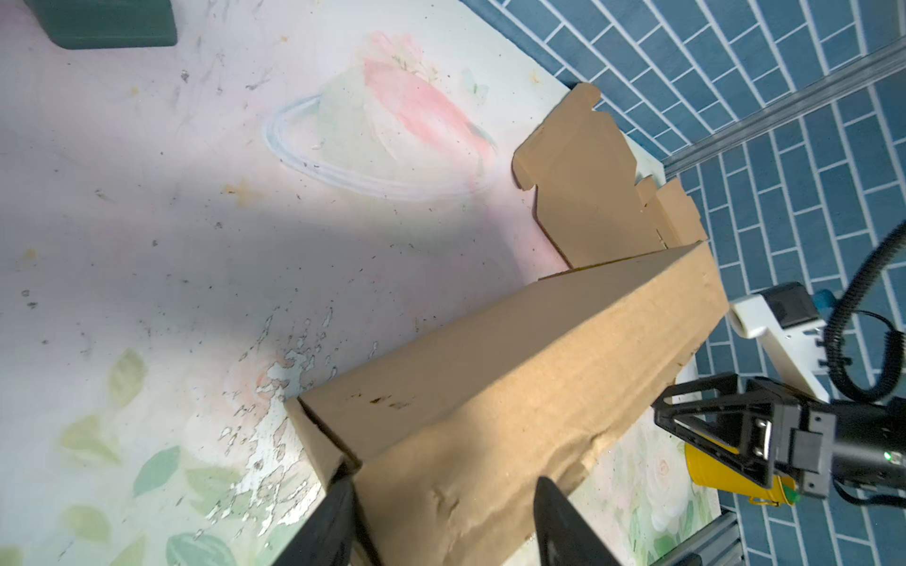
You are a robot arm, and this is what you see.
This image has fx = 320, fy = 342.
Depth to the box seen at (501, 402), please.
(A) 224mm
(B) 123mm
(C) 68mm
B
Work out whether, in its camera frame, the gripper shifts up or down to point straight at the dark green block seen at (83, 24).
(A) up
(B) down
A
What's the left-right separation from the fingertips to the dark green block seen at (83, 24)?
(A) left by 212mm
(B) right by 212mm
A
What's the forward offset of the dark green block seen at (83, 24) from the fingertips along the tool axis?
(A) 297mm
(B) 472mm
(C) 186mm
(D) 751mm
C
lateral delta fingertips to the box seen at (501, 402)
(A) left by 25mm
(B) right by 25mm
B
vertical offset of the box seen at (501, 402) from the tool axis in the end effector's frame?
up by 2mm
